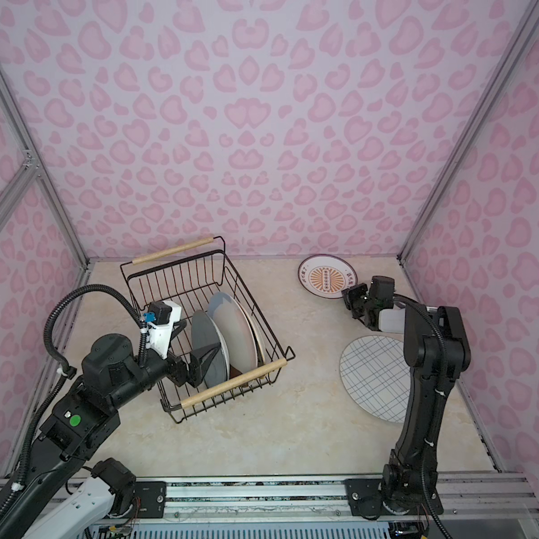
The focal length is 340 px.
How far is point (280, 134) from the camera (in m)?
0.929
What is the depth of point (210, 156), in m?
0.977
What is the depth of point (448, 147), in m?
0.950
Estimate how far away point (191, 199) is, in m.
1.079
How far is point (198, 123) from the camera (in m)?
0.907
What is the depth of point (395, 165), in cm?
99.2
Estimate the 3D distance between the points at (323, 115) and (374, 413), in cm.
79.1
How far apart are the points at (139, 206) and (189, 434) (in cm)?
70.8
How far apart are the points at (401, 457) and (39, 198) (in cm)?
113.2
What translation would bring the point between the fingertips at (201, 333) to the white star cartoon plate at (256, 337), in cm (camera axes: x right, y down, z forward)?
11.8, 2.8, 13.6
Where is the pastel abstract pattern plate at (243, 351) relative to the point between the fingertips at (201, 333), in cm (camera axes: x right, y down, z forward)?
8.9, 7.2, 19.2
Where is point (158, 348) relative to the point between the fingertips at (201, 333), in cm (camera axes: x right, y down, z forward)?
-6.7, 1.4, -8.5
